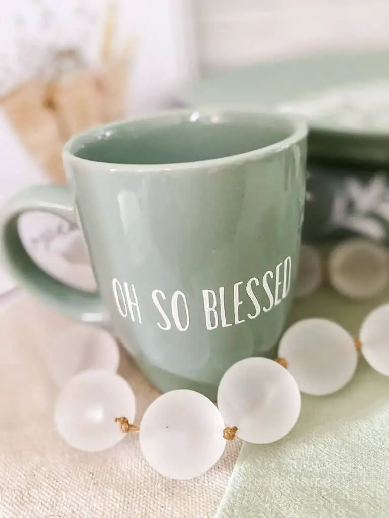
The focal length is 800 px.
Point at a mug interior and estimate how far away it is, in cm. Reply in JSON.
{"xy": [181, 137], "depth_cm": 31.8}
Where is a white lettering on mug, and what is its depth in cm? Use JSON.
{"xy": [211, 301], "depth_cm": 27.3}
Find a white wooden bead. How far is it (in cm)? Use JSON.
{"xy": [259, 400], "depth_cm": 28.1}
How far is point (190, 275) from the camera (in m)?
0.27
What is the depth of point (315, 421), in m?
0.28
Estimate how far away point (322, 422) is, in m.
0.28
